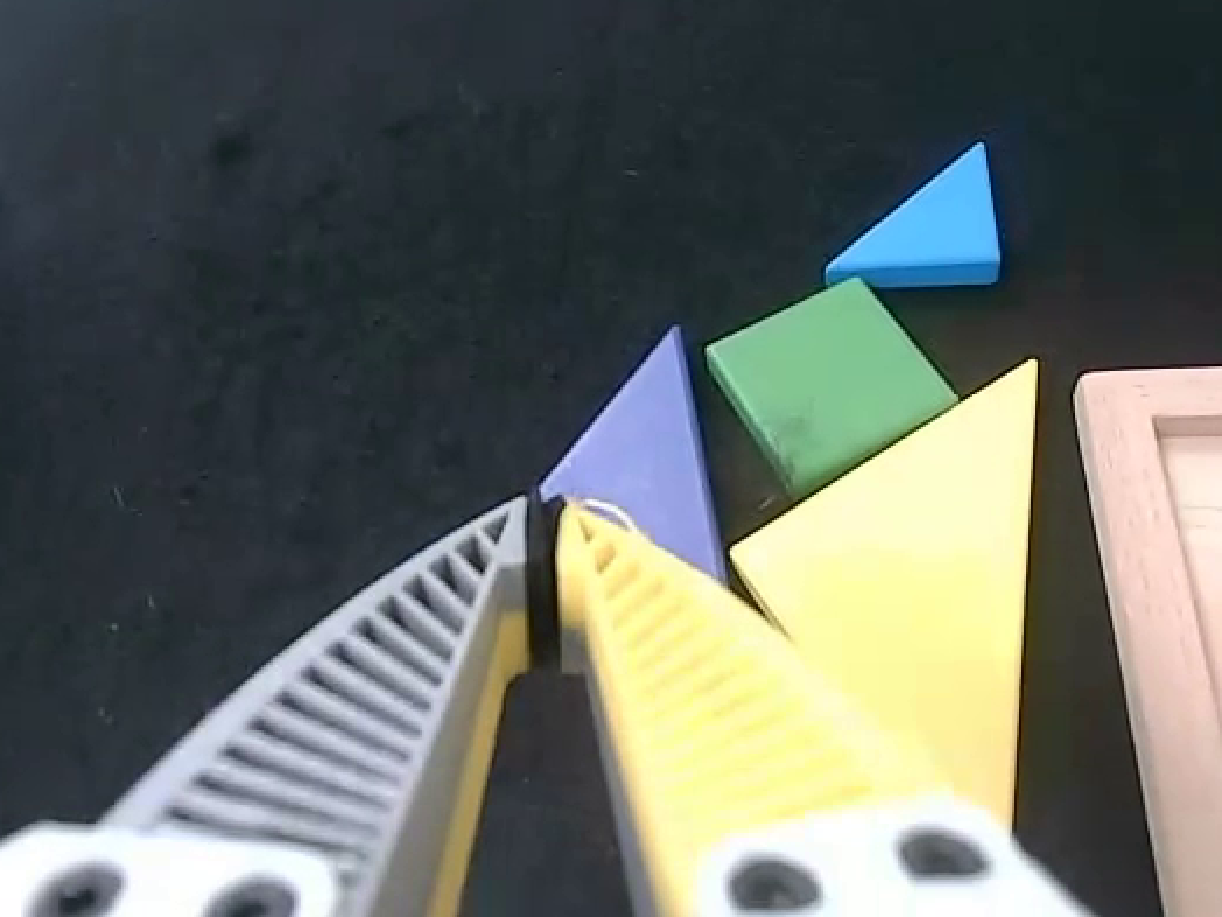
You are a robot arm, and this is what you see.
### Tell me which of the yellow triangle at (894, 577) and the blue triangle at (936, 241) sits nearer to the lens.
The yellow triangle.

